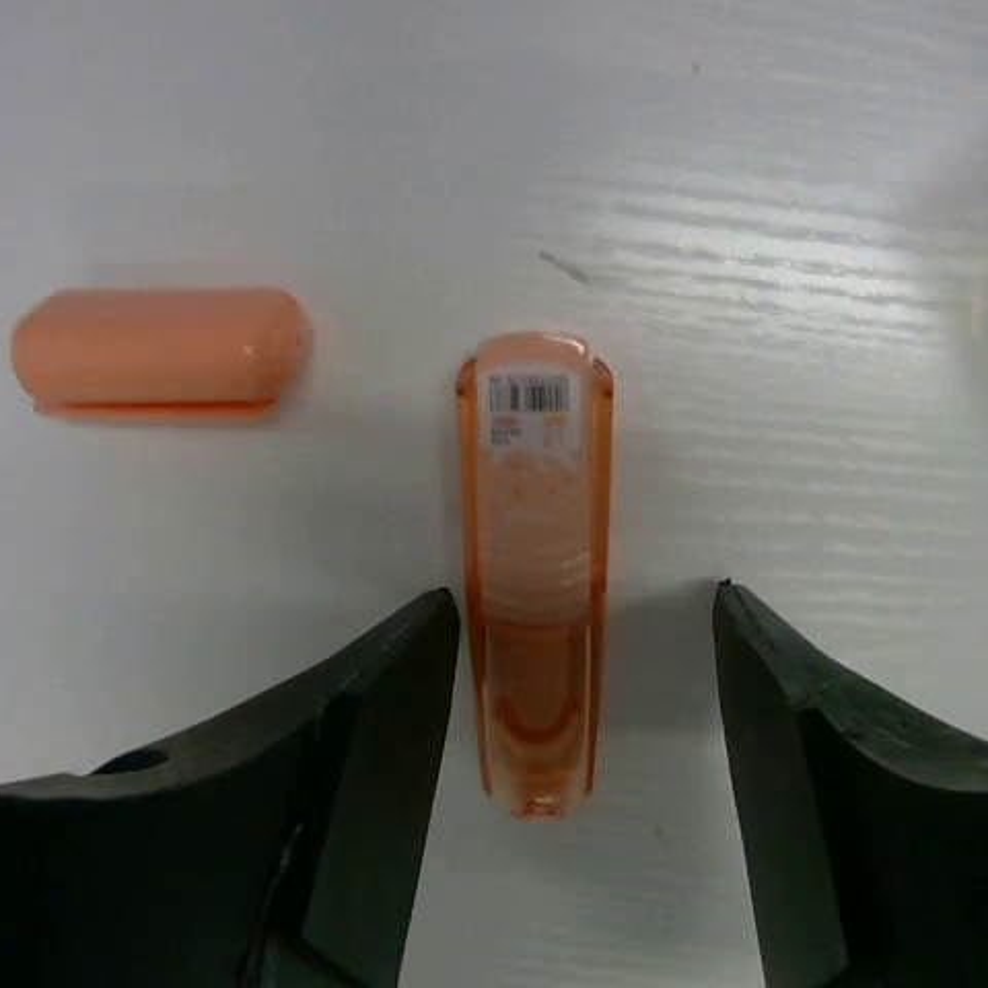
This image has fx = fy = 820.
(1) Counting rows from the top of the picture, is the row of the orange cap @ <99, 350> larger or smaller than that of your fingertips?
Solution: smaller
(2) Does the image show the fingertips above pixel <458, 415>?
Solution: no
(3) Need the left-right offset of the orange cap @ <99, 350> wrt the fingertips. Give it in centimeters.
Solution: 7.4 centimeters to the left
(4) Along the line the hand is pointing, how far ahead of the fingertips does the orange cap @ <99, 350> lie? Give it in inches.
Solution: 0.7 inches
